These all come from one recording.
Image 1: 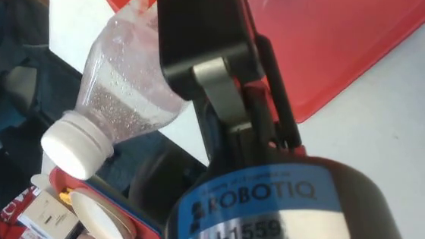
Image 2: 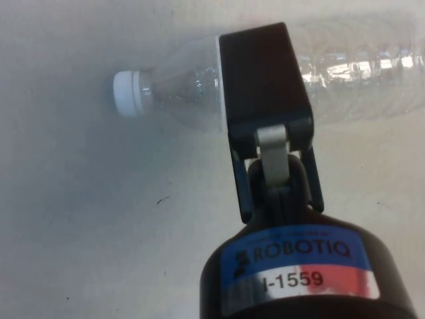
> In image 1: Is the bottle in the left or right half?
Left.
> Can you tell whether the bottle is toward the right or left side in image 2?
Right.
